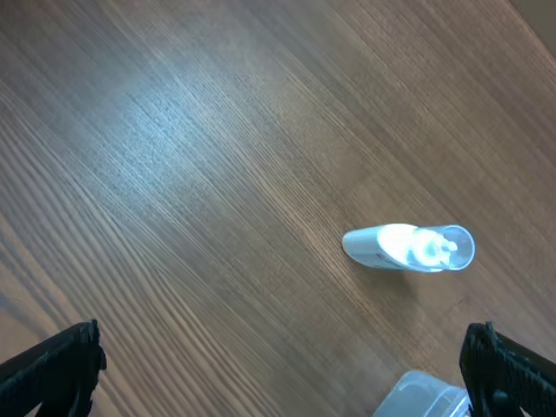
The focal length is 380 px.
Estimate, in the real 3D scene, the distance from the spot at pixel (226, 251) to the spot at pixel (247, 220).

Around 35 mm.

For the log: distance between the spot at pixel (414, 174) and the spot at pixel (212, 352)?

About 269 mm apart.

At what distance from the camera does the spot at pixel (414, 174) appear?

About 396 mm from the camera.

The spot at pixel (226, 251) is how far from the camera?

Its depth is about 353 mm.

depth from camera for the spot at pixel (212, 352)

Roughly 341 mm from the viewpoint.

Camera distance of the spot at pixel (516, 175)?

Depth: 418 mm.

